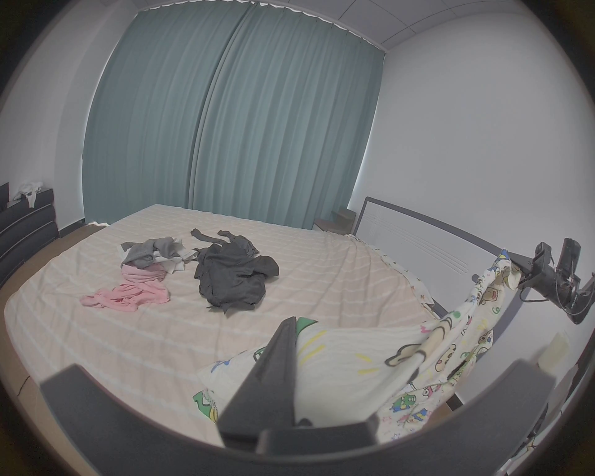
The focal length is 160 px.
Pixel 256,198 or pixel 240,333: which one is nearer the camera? pixel 240,333
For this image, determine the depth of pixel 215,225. 41.0 inches
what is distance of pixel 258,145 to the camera 53.5 inches
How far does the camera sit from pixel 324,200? 71.8 inches
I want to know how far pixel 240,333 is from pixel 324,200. 65.8 inches
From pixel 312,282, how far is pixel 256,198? 45.8 inches
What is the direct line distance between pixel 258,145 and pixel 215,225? 34.1 inches
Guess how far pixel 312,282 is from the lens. 27.9 inches
